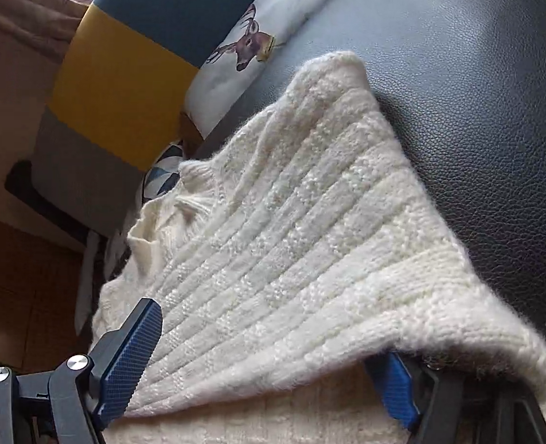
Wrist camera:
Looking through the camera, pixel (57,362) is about 1.01 metres away.
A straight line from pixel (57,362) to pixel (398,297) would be 1.53 metres long.
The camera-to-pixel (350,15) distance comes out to 0.21 metres.
